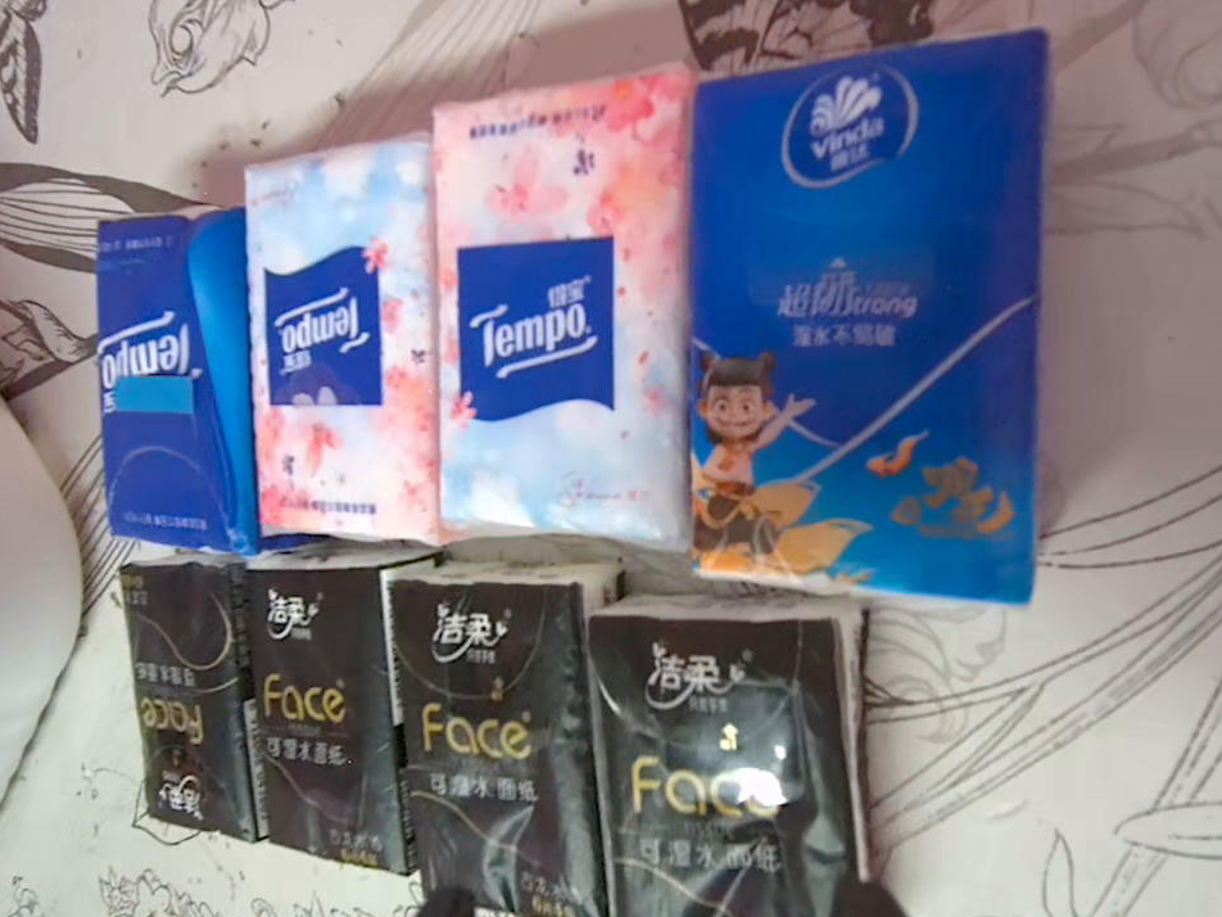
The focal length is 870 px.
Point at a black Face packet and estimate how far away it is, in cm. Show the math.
Pixel: (731, 681)
Endpoints: (607, 804), (861, 800)
Span in the image = √((861 - 607)² + (804 - 800)²) = 254 px
Physical span ≈ 4.6 cm
Distance = focal length × physical span / span in the image = 870 × 4.6 / 254 = 15.8 cm
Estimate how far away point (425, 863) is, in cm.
18.0
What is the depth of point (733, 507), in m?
0.136
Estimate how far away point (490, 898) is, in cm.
17.4
